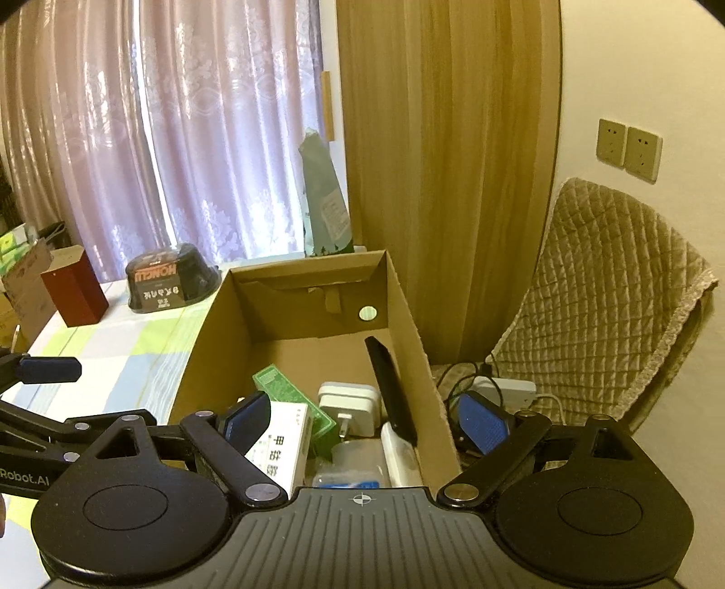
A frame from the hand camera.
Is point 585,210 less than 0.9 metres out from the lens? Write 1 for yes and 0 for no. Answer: 1
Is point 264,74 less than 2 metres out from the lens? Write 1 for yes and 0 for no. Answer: 1
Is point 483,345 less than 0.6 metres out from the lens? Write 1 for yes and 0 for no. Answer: 0
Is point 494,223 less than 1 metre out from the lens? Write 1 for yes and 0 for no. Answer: 1
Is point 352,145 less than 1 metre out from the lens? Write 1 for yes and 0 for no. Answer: 1
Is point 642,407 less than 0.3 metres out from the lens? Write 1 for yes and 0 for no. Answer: 0
